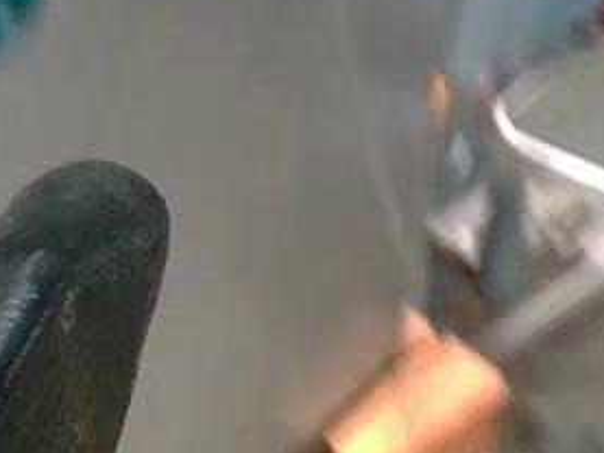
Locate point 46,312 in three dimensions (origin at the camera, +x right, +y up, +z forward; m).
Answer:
(-0.020, -0.007, 0.071)

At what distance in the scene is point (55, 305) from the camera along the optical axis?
72mm

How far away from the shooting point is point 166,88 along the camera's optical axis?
495 millimetres

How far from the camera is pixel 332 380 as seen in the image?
2.651 feet

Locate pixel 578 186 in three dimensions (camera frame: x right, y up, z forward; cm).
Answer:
(27.5, 4.0, 85.8)

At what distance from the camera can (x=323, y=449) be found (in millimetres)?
838

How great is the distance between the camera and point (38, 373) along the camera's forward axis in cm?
7.0

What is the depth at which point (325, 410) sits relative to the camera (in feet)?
2.688

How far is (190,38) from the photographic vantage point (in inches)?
19.37

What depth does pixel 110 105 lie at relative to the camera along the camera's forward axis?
1.539 ft

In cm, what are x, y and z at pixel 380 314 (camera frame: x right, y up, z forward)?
(7.4, -8.2, 83.2)

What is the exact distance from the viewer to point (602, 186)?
33.07 inches
